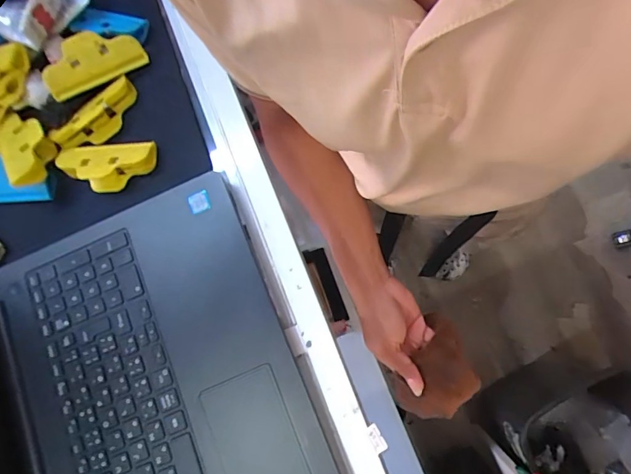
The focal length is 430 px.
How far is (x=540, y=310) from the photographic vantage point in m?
1.35

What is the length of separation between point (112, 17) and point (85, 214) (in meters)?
0.21

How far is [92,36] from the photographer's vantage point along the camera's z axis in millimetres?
422

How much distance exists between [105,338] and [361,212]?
0.996 ft

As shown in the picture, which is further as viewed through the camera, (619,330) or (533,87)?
(619,330)

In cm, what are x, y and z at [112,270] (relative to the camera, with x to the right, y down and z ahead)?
(-18.7, 3.1, 39.2)

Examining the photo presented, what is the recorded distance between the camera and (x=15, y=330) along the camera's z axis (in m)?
0.39

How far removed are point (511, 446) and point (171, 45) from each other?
1027 millimetres

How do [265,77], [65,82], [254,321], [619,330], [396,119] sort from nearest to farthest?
[396,119] < [265,77] < [254,321] < [65,82] < [619,330]

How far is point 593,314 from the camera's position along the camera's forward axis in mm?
1302

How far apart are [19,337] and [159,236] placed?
15.4 centimetres

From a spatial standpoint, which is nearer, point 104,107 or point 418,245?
point 104,107

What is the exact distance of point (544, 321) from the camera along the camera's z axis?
4.375ft

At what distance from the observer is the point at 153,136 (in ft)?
1.40

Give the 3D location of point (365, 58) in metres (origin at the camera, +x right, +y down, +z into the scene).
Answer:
(0.029, -0.104, 0.249)

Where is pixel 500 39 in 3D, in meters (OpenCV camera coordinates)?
(0.089, -0.095, 0.206)

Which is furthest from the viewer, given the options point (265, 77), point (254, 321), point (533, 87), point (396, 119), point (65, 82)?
point (65, 82)

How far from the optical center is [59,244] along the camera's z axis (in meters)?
0.40

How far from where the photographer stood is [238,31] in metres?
0.28

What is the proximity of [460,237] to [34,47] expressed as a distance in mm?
608

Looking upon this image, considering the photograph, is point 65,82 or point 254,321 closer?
point 254,321

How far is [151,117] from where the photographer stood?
433 millimetres

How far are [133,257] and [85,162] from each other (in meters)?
0.12
